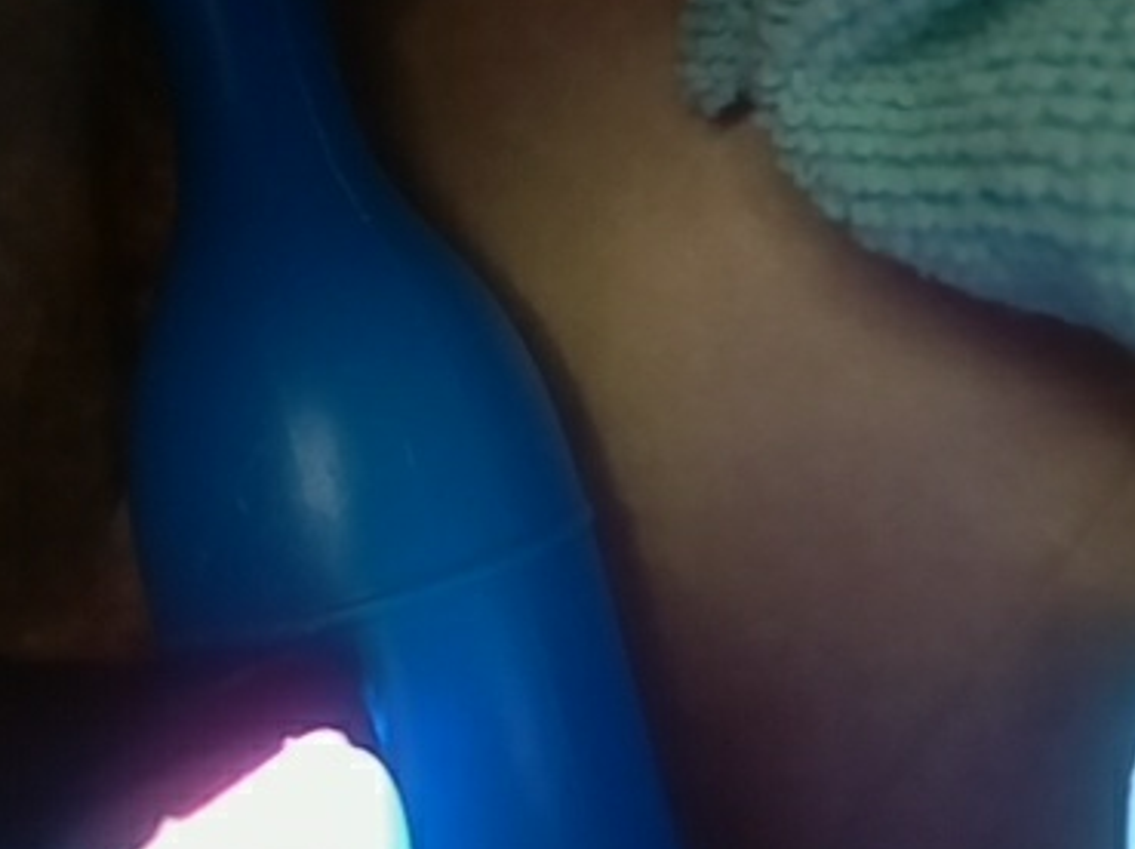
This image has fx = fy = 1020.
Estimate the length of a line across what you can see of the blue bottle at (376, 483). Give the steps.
True size ≈ 3.7 cm
Edge pixels: (140, 547), (562, 433)
Size in the image = √((562 - 140)² + (547 - 433)²) = 437 px
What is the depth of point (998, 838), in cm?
9.6
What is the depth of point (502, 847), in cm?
7.7
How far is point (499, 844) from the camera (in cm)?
7.7
